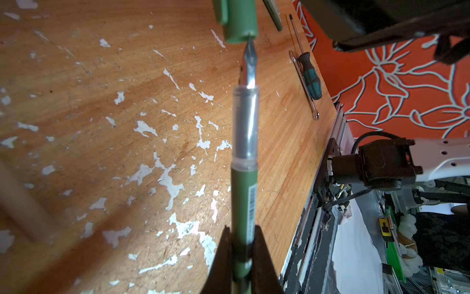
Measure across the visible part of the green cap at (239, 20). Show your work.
Physical size: about 1.3 cm
Edge pixels: (218, 22), (257, 19)
Apparent size = sqrt((257 - 218)^2 + (22 - 19)^2) = 39 px
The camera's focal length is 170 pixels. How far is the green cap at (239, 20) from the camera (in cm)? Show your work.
Distance from the camera = focal length * physical size / apparent size = 170 * 1.3 / 39 = 5.7 cm
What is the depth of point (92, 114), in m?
0.125
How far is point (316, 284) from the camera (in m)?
0.280
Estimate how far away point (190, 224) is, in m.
0.158
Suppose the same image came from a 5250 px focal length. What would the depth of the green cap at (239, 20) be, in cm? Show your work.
Distance from the camera = focal length * physical size / apparent size = 5250 * 1.3 / 39 = 175.0 cm
